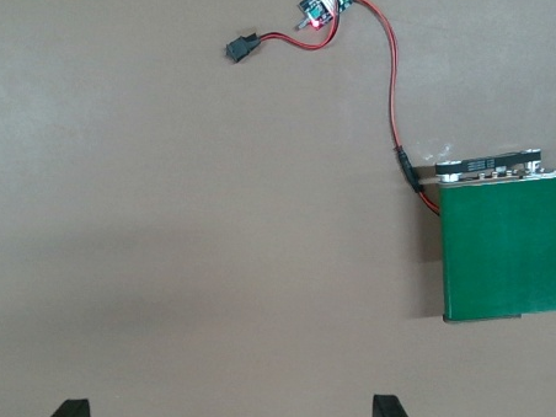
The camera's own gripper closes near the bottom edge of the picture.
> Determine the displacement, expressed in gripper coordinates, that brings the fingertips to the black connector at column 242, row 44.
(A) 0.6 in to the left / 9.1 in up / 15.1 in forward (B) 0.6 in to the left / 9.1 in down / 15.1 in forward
A
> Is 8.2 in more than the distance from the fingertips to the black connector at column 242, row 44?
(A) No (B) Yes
A
